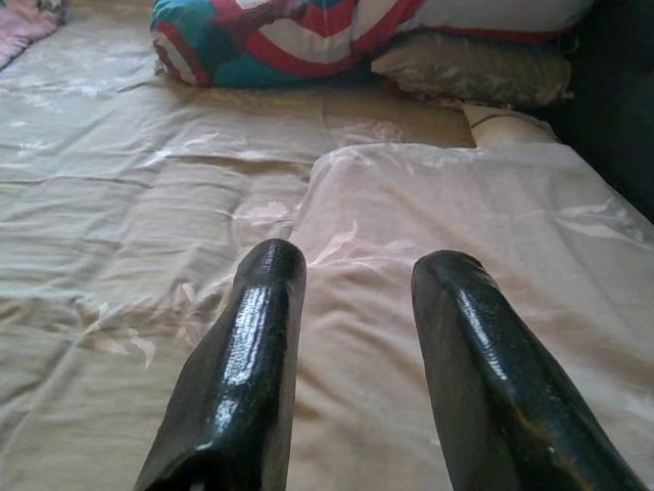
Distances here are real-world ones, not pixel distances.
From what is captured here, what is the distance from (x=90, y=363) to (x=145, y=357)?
49 millimetres

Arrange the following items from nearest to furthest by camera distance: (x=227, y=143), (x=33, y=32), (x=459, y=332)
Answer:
(x=459, y=332)
(x=227, y=143)
(x=33, y=32)

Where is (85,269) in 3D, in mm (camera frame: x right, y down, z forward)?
(-287, 27, 471)

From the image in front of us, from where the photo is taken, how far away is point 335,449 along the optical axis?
0.246 m

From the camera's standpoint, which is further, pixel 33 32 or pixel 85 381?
pixel 33 32

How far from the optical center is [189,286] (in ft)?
1.514

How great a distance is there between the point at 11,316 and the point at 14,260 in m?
0.091

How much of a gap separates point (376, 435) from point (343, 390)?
0.118ft

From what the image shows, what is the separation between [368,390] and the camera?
0.274 metres

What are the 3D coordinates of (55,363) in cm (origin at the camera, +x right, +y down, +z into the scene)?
(-26.0, 11.1, 38.0)

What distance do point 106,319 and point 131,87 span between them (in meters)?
0.609

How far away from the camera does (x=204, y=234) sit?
542mm

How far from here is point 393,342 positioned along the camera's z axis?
303 millimetres

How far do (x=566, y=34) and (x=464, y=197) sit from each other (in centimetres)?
63.0

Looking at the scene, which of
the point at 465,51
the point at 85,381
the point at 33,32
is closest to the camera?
the point at 85,381

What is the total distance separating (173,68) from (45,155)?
0.334m

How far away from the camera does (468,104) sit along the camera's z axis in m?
0.849

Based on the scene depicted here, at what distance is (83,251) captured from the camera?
0.493 meters

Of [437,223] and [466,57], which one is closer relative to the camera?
[437,223]

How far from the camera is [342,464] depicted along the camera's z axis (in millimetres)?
240

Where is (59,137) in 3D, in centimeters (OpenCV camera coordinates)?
(-45.7, -18.2, 67.7)

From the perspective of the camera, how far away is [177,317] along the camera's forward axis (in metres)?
0.429
